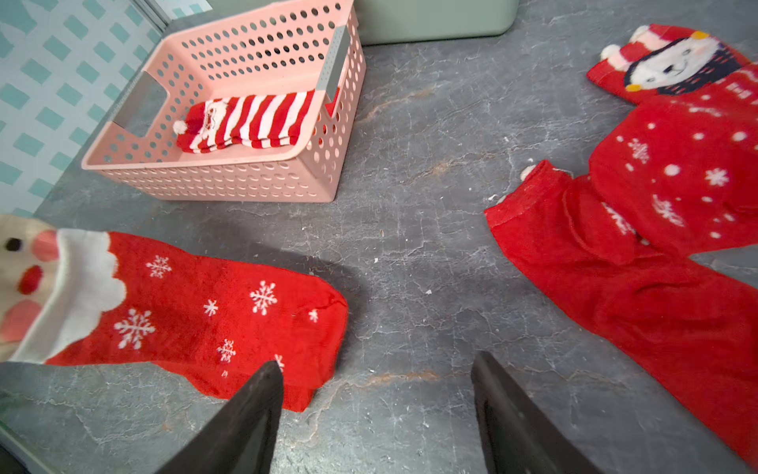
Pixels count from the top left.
pointing at the basket near (282, 48): required horizontal and vertical move Answer: About 12 cm left and 13 cm up.
Sideways, where's the snowflake sock near (206, 316) compared to the fingertips? Answer: Maybe 14 cm left.
gripper pushed 60 cm where it points... still short of the basket near (282, 48)? Answer: No
What's the remaining forward stroke to the snowflake sock near (206, 316)? Answer: The snowflake sock near (206, 316) is 11 cm ahead.
